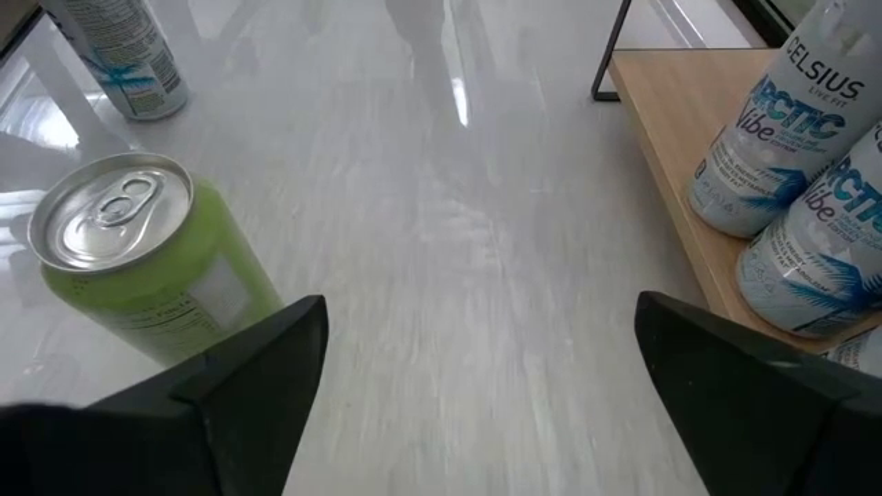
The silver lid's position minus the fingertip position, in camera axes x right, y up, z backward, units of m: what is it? (-0.130, 0.033, -0.052)
